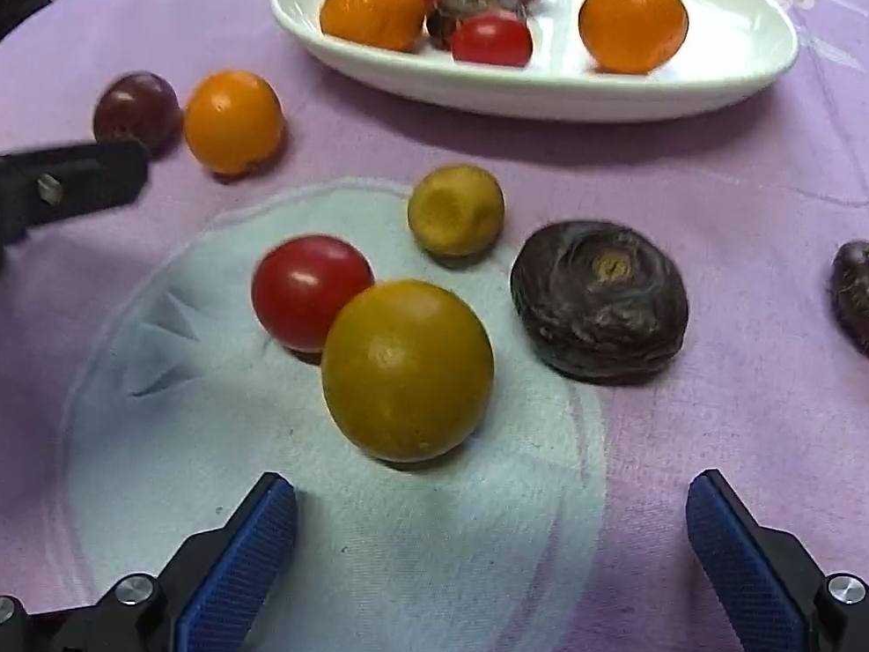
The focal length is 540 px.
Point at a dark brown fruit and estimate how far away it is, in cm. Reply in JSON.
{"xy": [600, 297], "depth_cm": 12.7}
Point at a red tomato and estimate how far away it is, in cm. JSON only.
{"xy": [302, 285], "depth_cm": 12.3}
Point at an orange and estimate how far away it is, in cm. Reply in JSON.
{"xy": [634, 22], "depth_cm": 17.5}
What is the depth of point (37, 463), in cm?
11.5
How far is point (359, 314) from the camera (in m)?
0.11
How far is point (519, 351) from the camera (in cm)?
14.1
